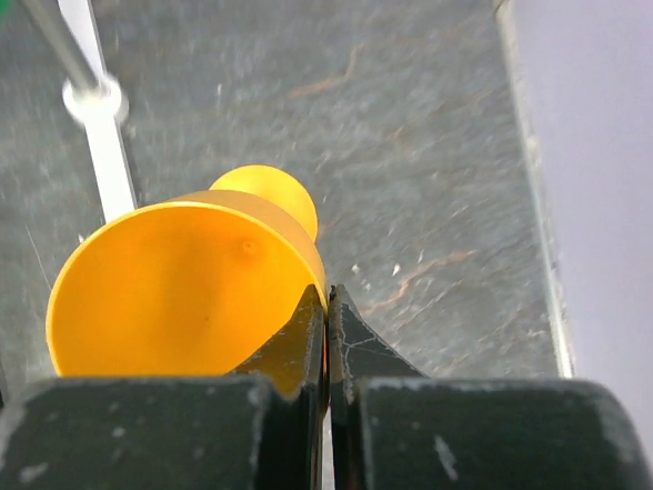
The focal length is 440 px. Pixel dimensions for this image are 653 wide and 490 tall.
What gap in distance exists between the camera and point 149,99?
485 mm

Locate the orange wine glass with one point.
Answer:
(189, 282)

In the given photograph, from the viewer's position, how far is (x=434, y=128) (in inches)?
21.11

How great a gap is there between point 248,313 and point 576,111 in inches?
19.85

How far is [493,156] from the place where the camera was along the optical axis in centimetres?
54.1

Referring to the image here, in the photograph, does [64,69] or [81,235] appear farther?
[81,235]

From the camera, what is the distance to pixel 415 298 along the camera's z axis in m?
0.487

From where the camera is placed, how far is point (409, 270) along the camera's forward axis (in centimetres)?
49.2

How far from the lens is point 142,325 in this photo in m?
0.156

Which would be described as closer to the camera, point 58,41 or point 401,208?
point 58,41

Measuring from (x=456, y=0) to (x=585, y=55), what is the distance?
188 mm

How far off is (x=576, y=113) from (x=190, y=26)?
0.471m

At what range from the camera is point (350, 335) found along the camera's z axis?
0.100m

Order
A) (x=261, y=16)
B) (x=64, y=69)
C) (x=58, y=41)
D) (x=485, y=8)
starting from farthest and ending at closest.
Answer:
1. (x=485, y=8)
2. (x=261, y=16)
3. (x=64, y=69)
4. (x=58, y=41)

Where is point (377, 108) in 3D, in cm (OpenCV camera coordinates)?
(6.2, -16.6, 52.9)

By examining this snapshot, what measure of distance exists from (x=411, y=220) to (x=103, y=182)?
0.332 meters

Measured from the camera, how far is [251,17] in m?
0.527

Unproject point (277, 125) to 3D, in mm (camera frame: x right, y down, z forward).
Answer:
(-57, -138, 503)
